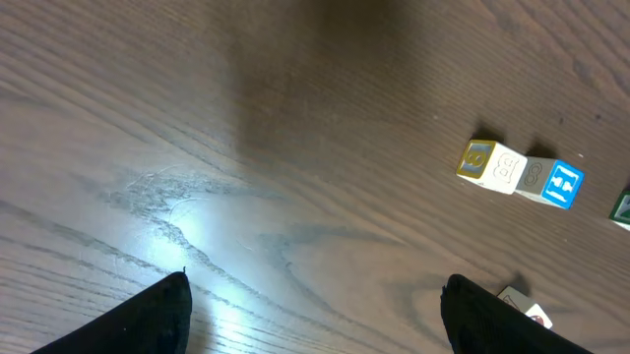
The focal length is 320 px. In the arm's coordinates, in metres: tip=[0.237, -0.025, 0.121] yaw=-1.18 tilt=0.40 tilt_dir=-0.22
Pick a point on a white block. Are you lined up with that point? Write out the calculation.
White block: at (490, 166)
Spot straight below the gripper: (271, 201)
Error right in the picture ≈ 0.150 m
Error up in the picture ≈ 0.025 m
Picture right, in the arm's axes = (cos(yaw), sin(yaw)) = (cos(-1.18), sin(-1.18)) = (0.381, -0.925)
Picture up, in the arm's axes = (-sin(yaw), cos(yaw)) = (0.925, 0.381)
Move = error right × picture right + error up × picture up = 0.150 × (0.381, -0.925) + 0.025 × (0.925, 0.381) = (0.080, -0.129) m
New position = tip + move = (0.237, -0.025) + (0.080, -0.129) = (0.317, -0.154) m
Length of the move = √(0.080² + (-0.129)²) = 0.152 m
Lined up (within 0.02 m)? 0.152 ≥ 0.02, so no
